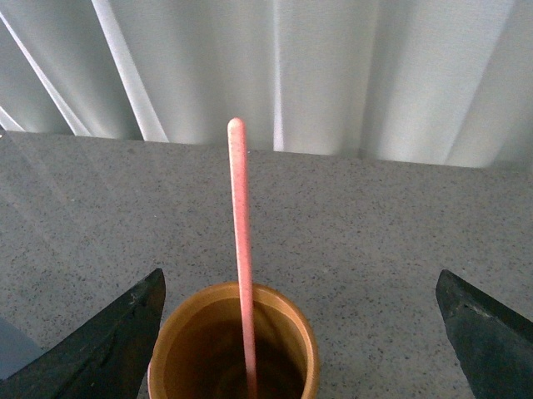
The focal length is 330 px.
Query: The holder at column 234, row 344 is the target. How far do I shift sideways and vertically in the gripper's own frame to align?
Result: Left 2.9 cm; down 11.7 cm
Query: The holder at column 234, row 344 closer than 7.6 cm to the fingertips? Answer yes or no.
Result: No
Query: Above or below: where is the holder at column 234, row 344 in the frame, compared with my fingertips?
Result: Below
